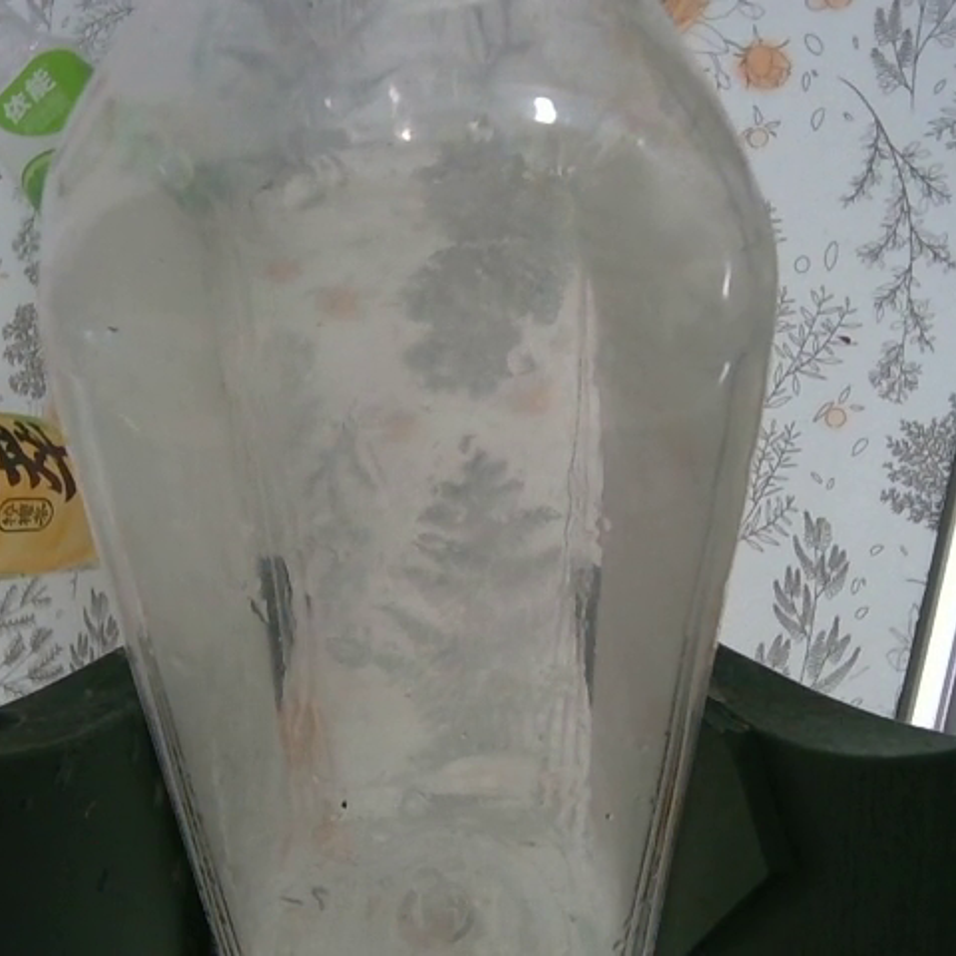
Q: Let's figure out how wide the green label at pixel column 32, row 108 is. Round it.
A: Around 4 centimeters across.
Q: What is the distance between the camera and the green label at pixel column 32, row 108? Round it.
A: Estimated at 33 centimeters.
